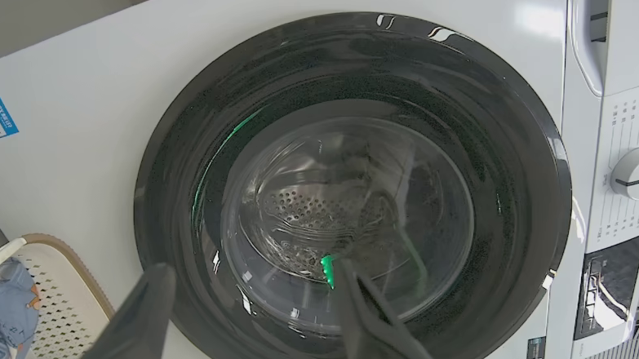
Camera distance of the spot at pixel [426, 300], in mm? Reply in plain English.
Along the camera's viewing axis, the spot at pixel [426, 300] is 511 mm out.

Find the distance between the spot at pixel [28, 321] and the camera. Answer in mm. Reply in plain English.
The z-distance from the camera to the spot at pixel [28, 321] is 450 mm.

How far away does the spot at pixel [73, 182] sit from the point where this was shot, in mm? Reply in plain English.
Measured from the camera, the spot at pixel [73, 182] is 439 mm away.

Tell me how far into the scene the spot at pixel [379, 47] sits, measured from the camera. Answer in mm. Reply in plain English.
In this image, the depth of the spot at pixel [379, 47] is roughly 362 mm.

